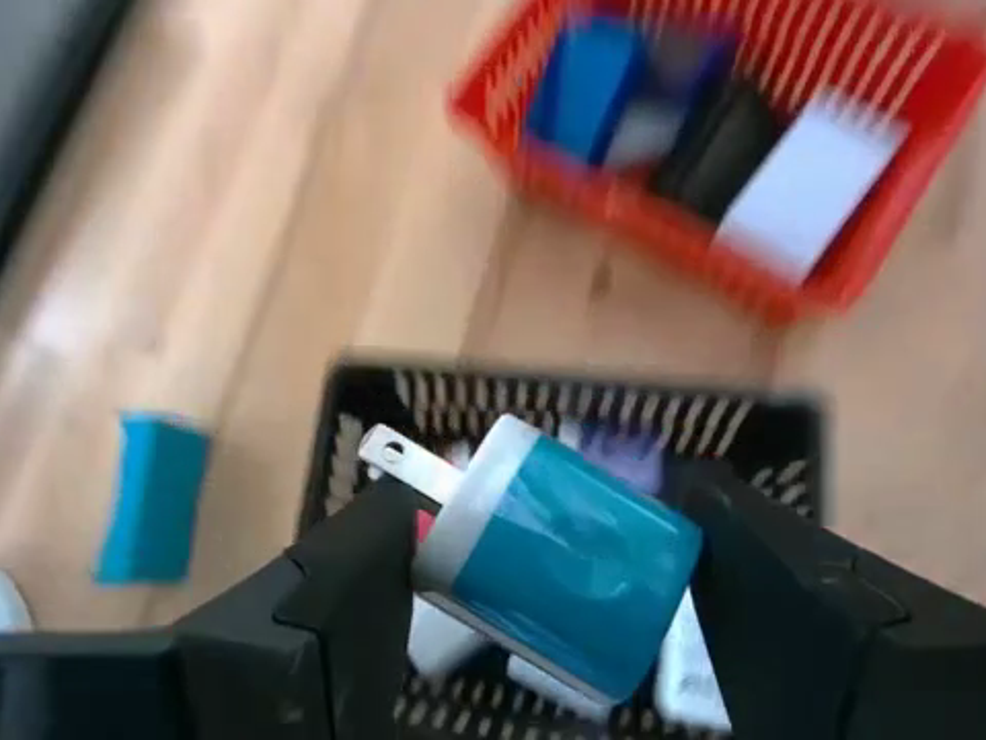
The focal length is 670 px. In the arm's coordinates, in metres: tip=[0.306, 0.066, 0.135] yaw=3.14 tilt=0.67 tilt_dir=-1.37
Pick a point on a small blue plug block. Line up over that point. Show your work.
Small blue plug block: pixel (167, 449)
Spot straight below the gripper: (552, 491)
Offset right in the image ≈ -0.157 m
Offset up in the image ≈ 0.036 m
Image right, in the arm's axes = (cos(yaw), sin(yaw)) = (cos(3.14), sin(3.14)) = (-1.000, 0.002)
Image up, in the arm's axes = (-sin(yaw), cos(yaw)) = (-0.002, -1.000)
Move = offset right × image right + offset up × image up = -0.157 × (-1.000, 0.002) + 0.036 × (-0.002, -1.000) = (0.157, -0.036) m
Target = tip + move = (0.306, 0.066) + (0.157, -0.036) = (0.463, 0.030) m
Length of the move = √(0.157² + (-0.036)²) = 0.161 m
Lined up to begin with (within 0.02 m)? 0.161 ≥ 0.02, so no
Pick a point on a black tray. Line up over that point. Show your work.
Black tray: pixel (752, 428)
Spot straight below the gripper: (552, 491)
Offset right in the image ≈ 0.055 m
Offset up in the image ≈ 0.032 m
Image right, in the arm's axes = (cos(yaw), sin(yaw)) = (cos(3.14), sin(3.14)) = (-1.000, 0.002)
Image up, in the arm's axes = (-sin(yaw), cos(yaw)) = (-0.002, -1.000)
Move = offset right × image right + offset up × image up = 0.055 × (-1.000, 0.002) + 0.032 × (-0.002, -1.000) = (-0.055, -0.032) m
Target = tip + move = (0.306, 0.066) + (-0.055, -0.032) = (0.251, 0.034) m
Length of the move = √((-0.055)² + (-0.032)²) = 0.064 m
Lined up to begin with (within 0.02 m)? 0.064 ≥ 0.02, so no
